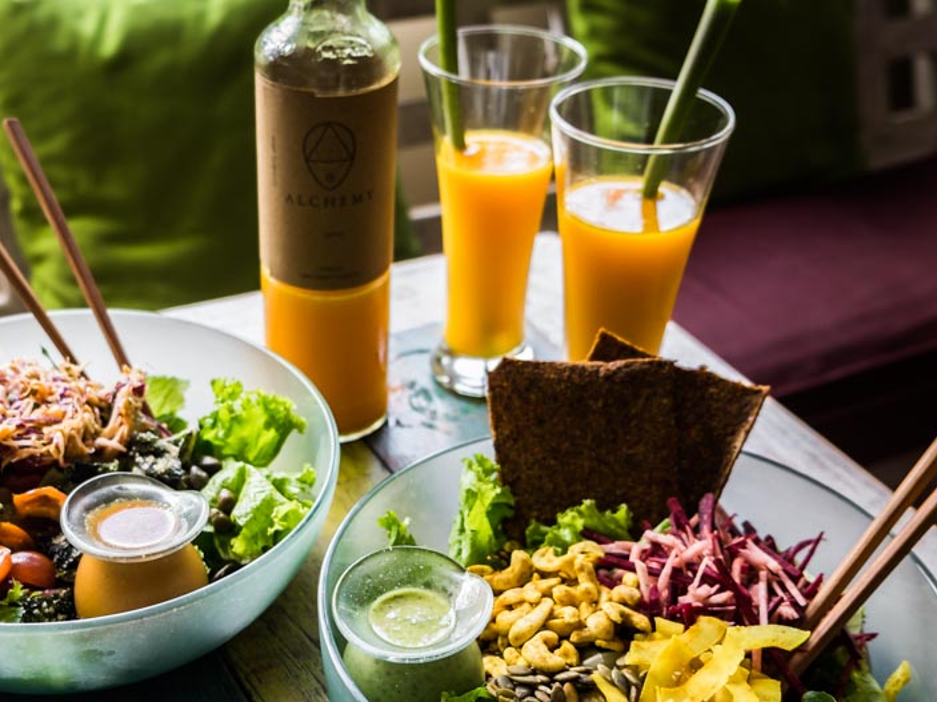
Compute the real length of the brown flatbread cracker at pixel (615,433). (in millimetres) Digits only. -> 102
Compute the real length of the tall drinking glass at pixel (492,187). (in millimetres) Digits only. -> 174
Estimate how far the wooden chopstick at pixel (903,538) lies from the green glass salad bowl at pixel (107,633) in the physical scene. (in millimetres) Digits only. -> 282
